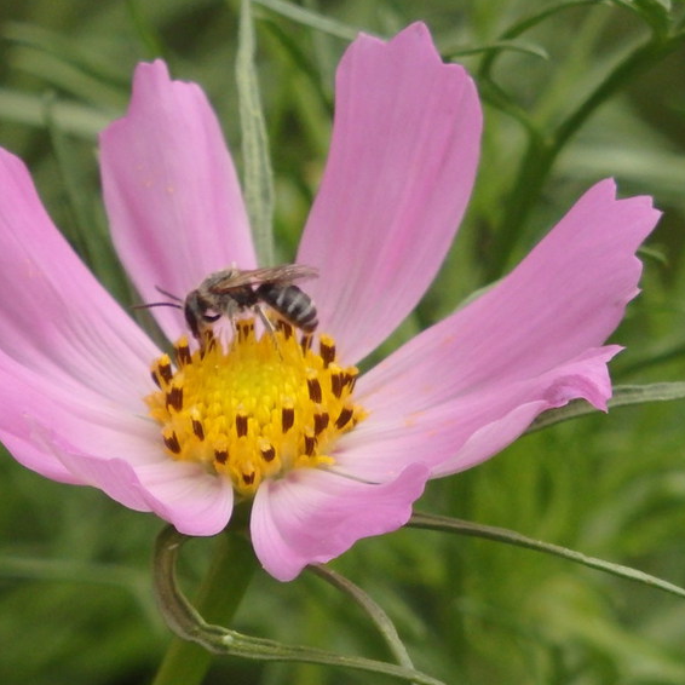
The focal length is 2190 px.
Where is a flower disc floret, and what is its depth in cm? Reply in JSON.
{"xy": [254, 402], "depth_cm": 14.6}
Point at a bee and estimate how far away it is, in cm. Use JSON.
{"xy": [248, 297], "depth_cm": 14.9}
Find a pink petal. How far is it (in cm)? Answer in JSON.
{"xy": [389, 185], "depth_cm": 14.4}
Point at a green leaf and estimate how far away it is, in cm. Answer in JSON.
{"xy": [554, 550], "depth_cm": 11.8}
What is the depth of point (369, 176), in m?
0.144
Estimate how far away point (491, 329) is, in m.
0.136
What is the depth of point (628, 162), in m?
0.179
